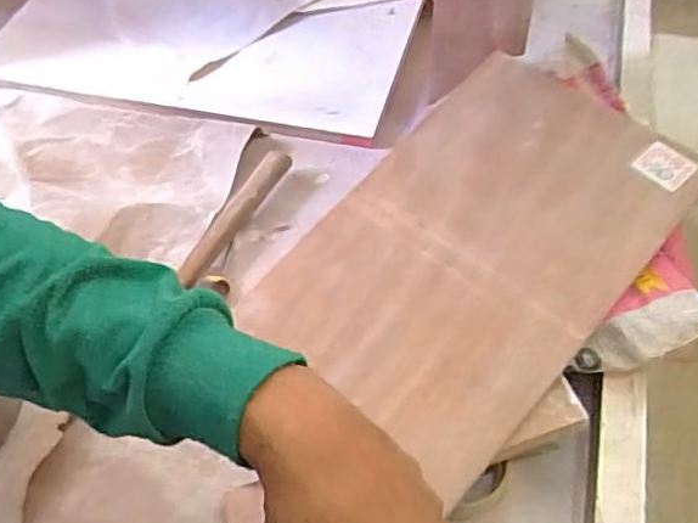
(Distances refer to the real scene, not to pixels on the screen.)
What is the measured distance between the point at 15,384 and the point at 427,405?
33.2cm

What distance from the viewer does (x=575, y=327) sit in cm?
61.3

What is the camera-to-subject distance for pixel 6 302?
0.32 metres

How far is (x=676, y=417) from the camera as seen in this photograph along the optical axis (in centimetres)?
107.2

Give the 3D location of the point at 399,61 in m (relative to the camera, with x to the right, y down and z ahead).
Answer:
(0.070, -0.279, 1.022)

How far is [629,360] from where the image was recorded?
620mm

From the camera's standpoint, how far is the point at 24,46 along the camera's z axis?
3.444 ft

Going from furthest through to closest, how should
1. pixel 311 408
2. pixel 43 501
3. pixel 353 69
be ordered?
pixel 353 69 > pixel 43 501 > pixel 311 408

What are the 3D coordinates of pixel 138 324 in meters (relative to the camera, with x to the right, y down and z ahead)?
(-0.093, 0.028, 0.319)

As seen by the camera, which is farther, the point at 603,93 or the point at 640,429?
the point at 603,93

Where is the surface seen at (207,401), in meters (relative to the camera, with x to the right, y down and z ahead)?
(-0.060, 0.059, 0.304)

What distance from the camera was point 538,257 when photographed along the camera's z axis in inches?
25.53

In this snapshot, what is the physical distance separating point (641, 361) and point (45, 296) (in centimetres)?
48.6

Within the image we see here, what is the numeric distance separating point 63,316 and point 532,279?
0.43 meters

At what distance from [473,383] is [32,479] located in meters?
0.38

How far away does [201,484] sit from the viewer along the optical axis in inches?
24.28

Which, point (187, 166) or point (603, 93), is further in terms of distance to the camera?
point (187, 166)

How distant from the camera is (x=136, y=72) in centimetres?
99.6

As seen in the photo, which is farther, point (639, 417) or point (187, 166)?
point (187, 166)

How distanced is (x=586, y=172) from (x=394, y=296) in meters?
0.23

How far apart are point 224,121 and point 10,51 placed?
370 mm

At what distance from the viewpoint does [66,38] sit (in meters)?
1.06

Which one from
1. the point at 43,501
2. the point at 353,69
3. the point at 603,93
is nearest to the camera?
the point at 43,501
